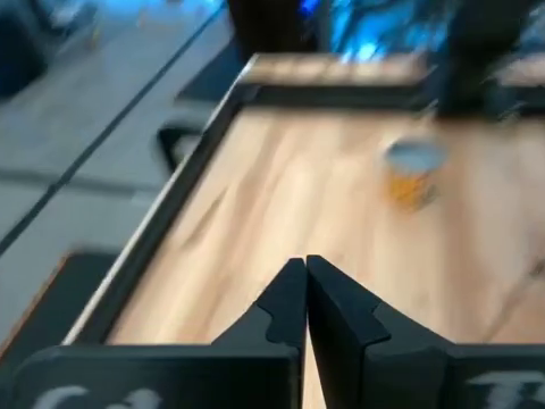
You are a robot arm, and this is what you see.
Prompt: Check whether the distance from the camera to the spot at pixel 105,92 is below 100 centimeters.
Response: Nope.

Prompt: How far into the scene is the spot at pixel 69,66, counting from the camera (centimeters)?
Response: That's 288 centimeters.

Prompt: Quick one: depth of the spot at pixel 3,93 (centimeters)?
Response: 264 centimeters.

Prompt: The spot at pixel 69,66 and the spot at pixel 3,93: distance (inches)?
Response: About 20 inches apart.

